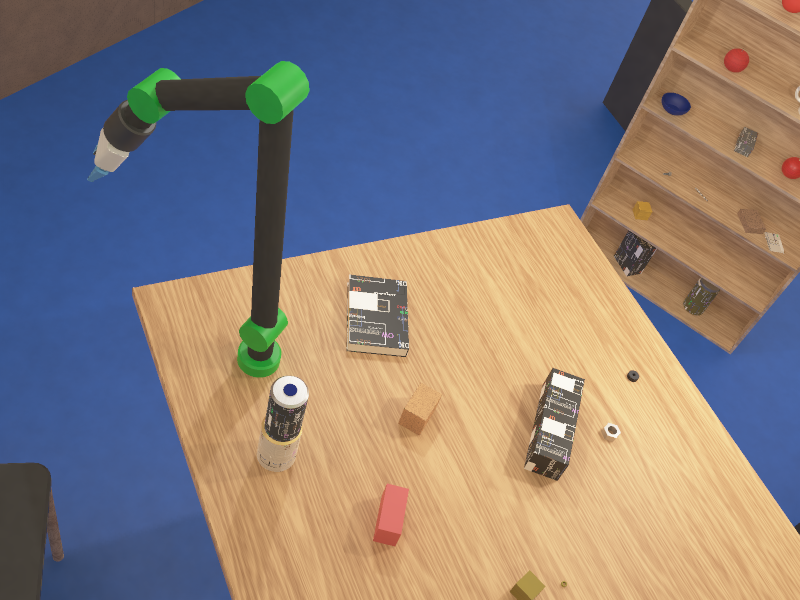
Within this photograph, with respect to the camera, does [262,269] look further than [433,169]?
No

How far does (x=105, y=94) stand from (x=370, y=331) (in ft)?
6.84

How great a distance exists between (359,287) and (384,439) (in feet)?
1.19

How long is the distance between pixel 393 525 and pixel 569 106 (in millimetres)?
2843

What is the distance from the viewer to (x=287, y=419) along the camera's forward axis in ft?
5.13

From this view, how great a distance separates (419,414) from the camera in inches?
70.26

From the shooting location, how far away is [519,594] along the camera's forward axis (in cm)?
163.6

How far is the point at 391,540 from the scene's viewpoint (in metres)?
1.65

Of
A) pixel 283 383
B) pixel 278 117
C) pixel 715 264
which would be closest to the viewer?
pixel 278 117

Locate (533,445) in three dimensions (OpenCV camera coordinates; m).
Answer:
(0.264, 0.288, 1.809)

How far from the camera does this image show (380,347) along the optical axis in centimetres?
191.1

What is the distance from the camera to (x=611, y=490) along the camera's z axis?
1836mm

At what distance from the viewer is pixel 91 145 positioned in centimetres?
331.8

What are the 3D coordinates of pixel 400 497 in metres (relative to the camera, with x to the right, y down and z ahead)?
(0.001, 0.361, 1.670)

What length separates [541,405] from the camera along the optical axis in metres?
1.89

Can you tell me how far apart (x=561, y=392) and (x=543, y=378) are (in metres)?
0.10

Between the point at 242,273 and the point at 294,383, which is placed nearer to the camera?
the point at 294,383
